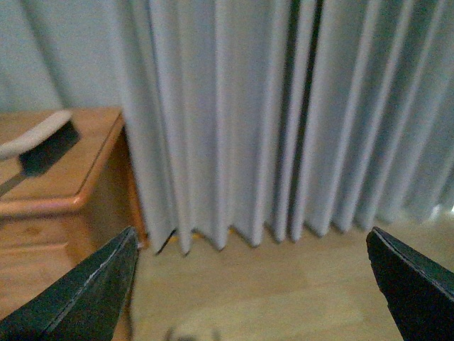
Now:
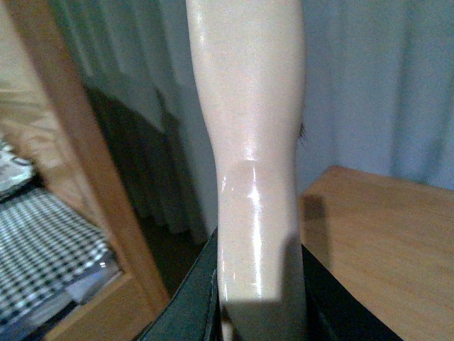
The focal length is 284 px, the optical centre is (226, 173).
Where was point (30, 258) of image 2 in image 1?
out of view
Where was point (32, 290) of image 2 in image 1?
out of view
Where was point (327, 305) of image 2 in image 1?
on the gripper
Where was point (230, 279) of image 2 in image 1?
moved
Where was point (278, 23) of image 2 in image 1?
out of view
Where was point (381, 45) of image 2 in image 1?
out of view
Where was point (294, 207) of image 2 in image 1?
moved
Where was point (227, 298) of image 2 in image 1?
moved
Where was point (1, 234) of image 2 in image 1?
out of view
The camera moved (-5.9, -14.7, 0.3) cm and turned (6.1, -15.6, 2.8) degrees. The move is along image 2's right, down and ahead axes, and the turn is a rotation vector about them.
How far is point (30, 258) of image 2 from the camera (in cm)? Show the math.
Same point in image 1: out of view, so can't triangulate
Depth ~ 61.0 cm
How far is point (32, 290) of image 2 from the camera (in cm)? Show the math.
Same point in image 1: out of view, so can't triangulate
Depth ~ 53.5 cm
